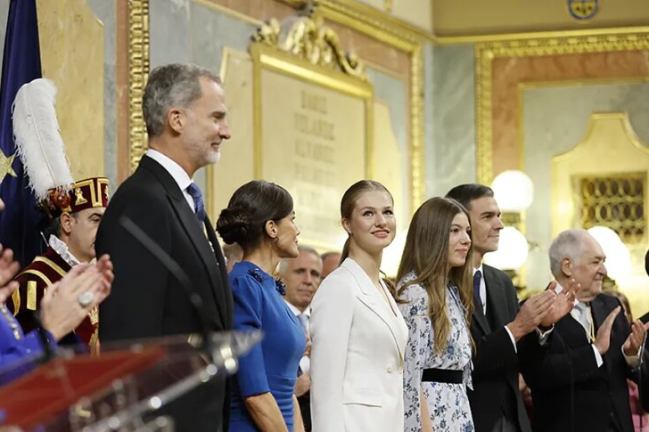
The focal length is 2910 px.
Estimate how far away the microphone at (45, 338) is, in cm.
625.0
